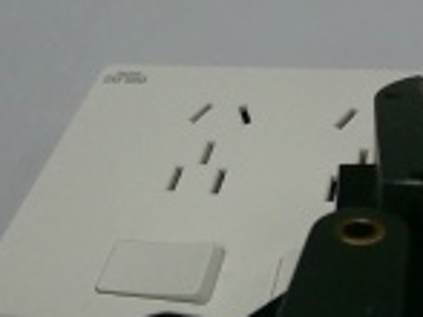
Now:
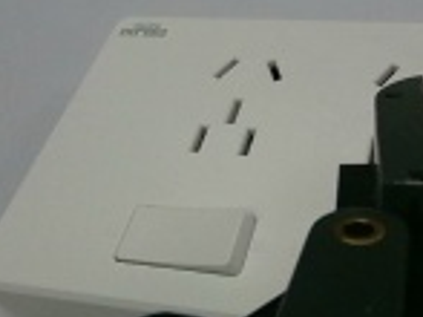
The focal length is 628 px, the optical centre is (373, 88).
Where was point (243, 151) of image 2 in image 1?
[214, 189]
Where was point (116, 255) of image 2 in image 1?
[97, 286]
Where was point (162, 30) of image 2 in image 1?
[142, 77]
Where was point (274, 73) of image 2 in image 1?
[245, 117]
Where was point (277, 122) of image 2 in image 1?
[246, 162]
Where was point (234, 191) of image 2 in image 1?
[205, 226]
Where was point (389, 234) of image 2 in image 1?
on the gripper
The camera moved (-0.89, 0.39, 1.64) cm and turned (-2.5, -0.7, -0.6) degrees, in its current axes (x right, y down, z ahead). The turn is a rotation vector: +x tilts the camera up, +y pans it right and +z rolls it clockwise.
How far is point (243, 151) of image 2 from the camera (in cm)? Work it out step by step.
Match in image 1: (214, 189)
Lens distortion: small
With the camera's turn undone = (214, 189) rotated by (2.5, 0.7, 0.6) degrees = (222, 159)
Parallax in x = 222 - 243 = -21 px
Pixels from centre = 222 - 373 = -151 px
Depth = (focal length × move right - pixels from centre × move ahead) / parallax = (628 × (-0.89) - (-151) × 1.64) / (-21) = (-558.92 - (-247.64)) / (-21) = -311.28 / (-21) = 14.8 cm
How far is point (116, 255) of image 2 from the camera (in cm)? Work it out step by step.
Match in image 1: (97, 286)
Lens distortion: small
With the camera's turn undone = (97, 286) rotated by (2.5, 0.7, 0.6) degrees = (108, 253)
Parallax in x = 108 - 116 = -8 px, too small to triangulate
Depth by eye ≈ 13.5 cm
